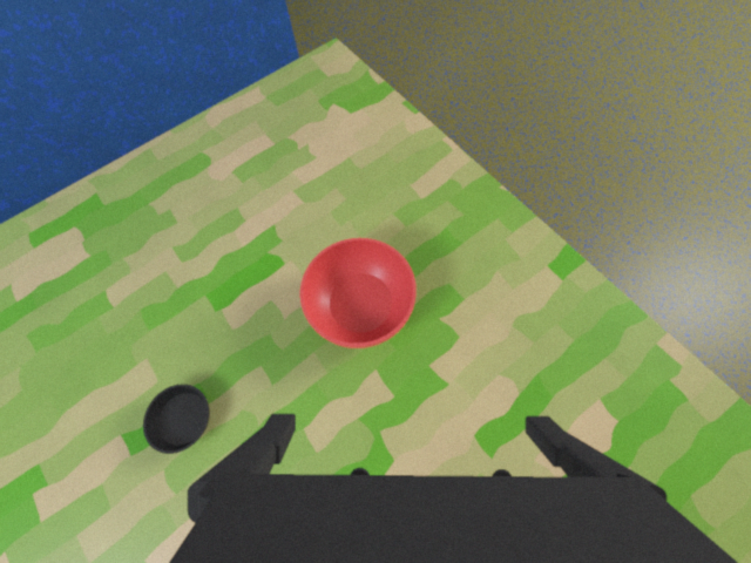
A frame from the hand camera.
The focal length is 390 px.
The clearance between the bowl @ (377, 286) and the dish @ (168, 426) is 116 mm.
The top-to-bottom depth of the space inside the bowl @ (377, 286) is 36 mm.
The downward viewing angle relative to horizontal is 68 degrees.
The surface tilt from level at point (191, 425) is 0 degrees.
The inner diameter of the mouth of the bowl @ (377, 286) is 102 mm.
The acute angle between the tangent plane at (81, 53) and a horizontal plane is 90 degrees.
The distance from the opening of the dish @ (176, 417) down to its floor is 13 mm.
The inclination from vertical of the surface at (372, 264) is 44 degrees.
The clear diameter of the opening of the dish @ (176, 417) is 55 mm.
